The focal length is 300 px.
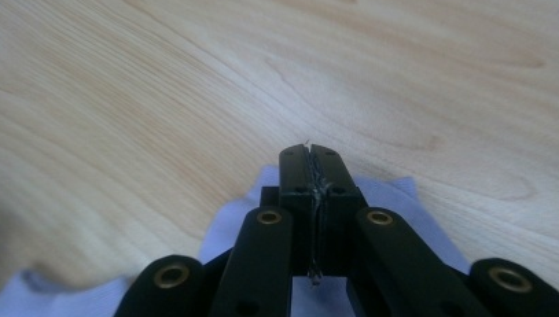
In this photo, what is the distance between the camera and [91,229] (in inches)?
5.80

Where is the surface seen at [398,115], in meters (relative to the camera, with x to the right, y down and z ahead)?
(0.058, -0.021, 0.146)

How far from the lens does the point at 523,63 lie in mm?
146

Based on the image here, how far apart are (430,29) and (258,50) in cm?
9.3

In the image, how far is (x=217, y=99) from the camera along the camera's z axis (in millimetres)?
162

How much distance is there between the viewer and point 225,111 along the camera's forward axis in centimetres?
15.9

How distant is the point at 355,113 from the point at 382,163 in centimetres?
2.9

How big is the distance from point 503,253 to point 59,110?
9.30 inches

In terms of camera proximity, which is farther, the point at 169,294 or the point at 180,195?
the point at 180,195

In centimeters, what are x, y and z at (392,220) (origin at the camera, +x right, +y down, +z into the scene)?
(2.7, 1.5, 7.1)

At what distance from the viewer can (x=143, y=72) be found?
174mm

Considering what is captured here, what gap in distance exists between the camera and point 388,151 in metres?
0.14

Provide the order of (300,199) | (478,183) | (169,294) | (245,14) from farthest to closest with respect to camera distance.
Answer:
(245,14), (478,183), (300,199), (169,294)

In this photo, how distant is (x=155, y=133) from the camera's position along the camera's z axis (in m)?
0.16

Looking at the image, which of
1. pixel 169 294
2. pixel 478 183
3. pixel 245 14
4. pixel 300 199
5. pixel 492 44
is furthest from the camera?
pixel 245 14

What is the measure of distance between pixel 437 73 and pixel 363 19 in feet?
0.17

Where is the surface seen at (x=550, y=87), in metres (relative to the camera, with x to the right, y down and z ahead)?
(0.127, -0.034, 0.141)

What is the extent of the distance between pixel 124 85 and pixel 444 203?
179 mm

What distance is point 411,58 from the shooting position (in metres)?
0.15

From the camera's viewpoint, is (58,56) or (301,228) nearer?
(301,228)

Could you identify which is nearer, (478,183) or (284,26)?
(478,183)

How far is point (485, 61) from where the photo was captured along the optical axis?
5.87 inches

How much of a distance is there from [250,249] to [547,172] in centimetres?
14.0
